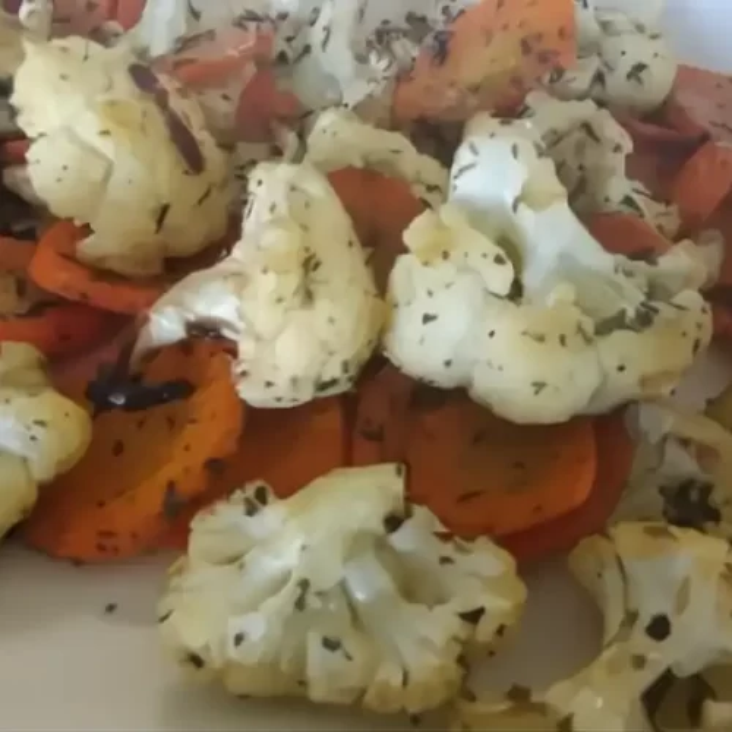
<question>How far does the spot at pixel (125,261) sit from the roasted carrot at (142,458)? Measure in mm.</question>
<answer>Somewhere around 31 mm.</answer>
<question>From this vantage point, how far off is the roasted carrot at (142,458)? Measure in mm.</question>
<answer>The camera is 314 mm from the roasted carrot at (142,458).</answer>
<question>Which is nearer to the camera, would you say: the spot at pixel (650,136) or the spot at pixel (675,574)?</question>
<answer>Pretty sure it's the spot at pixel (675,574).</answer>
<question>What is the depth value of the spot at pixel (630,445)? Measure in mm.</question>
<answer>Roughly 318 mm.</answer>
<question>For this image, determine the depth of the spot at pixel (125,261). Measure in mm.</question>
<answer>326 mm or so.</answer>
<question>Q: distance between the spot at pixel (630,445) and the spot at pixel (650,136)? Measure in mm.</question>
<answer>Approximately 71 mm.</answer>
